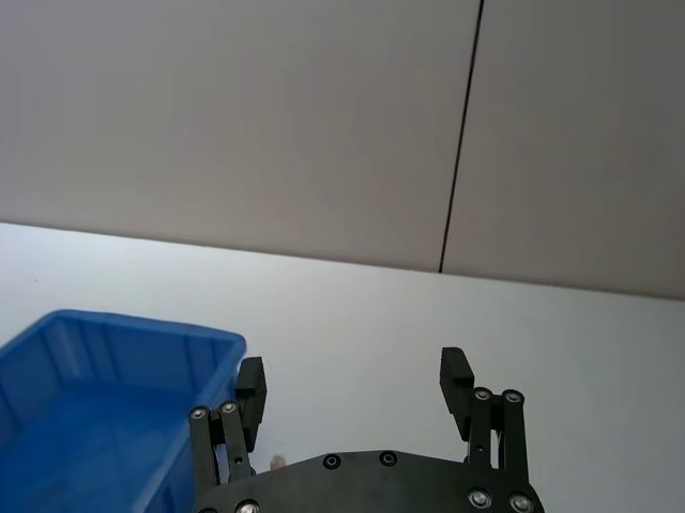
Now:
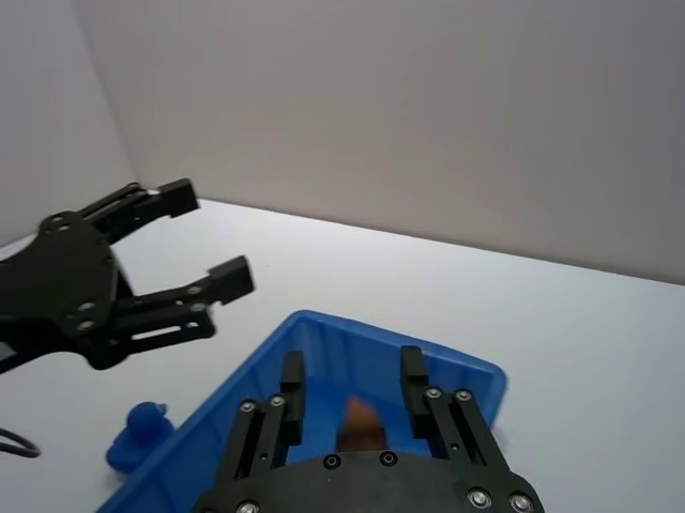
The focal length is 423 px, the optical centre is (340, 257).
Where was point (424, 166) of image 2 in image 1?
[206, 178]
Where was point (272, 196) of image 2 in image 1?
[53, 212]
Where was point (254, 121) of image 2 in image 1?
[23, 131]
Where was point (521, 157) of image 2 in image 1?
[286, 170]
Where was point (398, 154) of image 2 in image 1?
[181, 168]
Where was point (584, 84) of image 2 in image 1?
[324, 111]
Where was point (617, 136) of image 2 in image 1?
[352, 153]
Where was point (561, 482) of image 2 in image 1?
[301, 426]
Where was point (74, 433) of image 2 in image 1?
out of view
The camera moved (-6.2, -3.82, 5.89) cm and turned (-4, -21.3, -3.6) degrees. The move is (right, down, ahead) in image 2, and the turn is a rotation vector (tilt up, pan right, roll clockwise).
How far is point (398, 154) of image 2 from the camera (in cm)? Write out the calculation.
Match in image 1: (181, 168)
Lens distortion: small
With the camera's turn undone = (181, 168) rotated by (4, 21.3, 3.6) degrees = (350, 138)
Disparity in x = 350 - 398 = -48 px
Pixels from centre = 350 - 340 = 10 px
Depth = (focal length × move right - pixels from centre × move ahead) / disparity = (423 × (-6.2) - 10 × 5.89) / (-48) = (-2622.6 - 58.9) / (-48) = -2681.5 / (-48) = 55.9 cm
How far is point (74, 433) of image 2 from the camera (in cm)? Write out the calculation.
Match in image 1: out of view, so can't triangulate
Depth ≈ 37.0 cm
